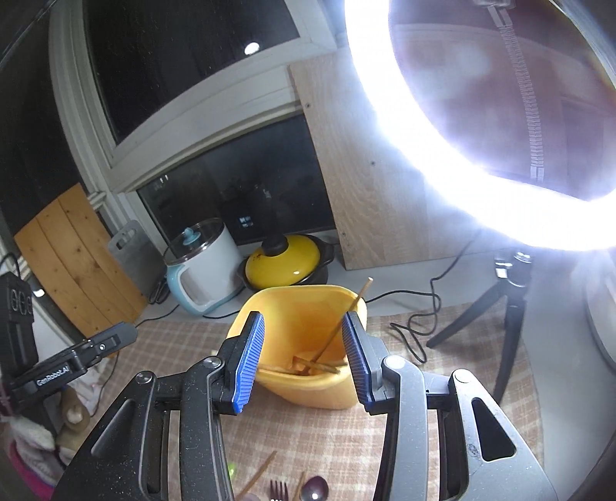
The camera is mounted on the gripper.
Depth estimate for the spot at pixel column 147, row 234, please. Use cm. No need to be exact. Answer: Roughly 66 cm.
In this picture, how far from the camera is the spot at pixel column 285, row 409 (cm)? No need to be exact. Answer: Depth: 29 cm.
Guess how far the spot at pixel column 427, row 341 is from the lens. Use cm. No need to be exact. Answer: The depth is 30 cm.
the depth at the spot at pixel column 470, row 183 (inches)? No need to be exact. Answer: 5 in.
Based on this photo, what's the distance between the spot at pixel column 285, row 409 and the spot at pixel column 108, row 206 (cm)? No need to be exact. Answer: It's about 76 cm.
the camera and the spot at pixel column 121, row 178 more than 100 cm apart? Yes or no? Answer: no
